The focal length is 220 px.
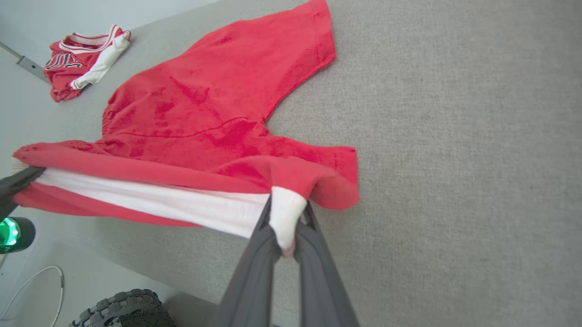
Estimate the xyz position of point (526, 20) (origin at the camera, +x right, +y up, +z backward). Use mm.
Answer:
(213, 127, -187)

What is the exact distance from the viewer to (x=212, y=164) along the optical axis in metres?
0.205

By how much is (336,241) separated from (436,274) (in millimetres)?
69

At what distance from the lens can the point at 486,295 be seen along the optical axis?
0.134 m

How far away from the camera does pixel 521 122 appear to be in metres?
0.157

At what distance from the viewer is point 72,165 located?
17.1cm

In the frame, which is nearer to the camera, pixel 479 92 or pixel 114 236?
pixel 479 92

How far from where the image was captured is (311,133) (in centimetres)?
20.7

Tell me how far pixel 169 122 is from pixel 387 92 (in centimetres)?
22.0

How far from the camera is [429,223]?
156 mm

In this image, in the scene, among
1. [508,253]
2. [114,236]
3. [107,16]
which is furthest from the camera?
[107,16]

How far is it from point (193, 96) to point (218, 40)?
8.3cm

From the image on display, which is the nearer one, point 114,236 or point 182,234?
point 182,234

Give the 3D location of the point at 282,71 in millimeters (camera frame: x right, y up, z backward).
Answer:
(-8, 92, -228)

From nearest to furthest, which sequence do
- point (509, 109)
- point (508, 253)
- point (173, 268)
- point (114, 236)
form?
point (508, 253) < point (509, 109) < point (173, 268) < point (114, 236)

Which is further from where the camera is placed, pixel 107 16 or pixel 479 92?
pixel 107 16

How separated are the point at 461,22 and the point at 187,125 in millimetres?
286

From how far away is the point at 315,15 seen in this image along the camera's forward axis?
0.243m

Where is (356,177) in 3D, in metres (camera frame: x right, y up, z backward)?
(0.053, -0.012, -0.179)

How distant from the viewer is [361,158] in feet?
0.609

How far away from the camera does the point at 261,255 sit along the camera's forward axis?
0.067 meters

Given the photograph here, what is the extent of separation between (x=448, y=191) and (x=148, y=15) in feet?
2.854

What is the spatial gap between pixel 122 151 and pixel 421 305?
296 millimetres
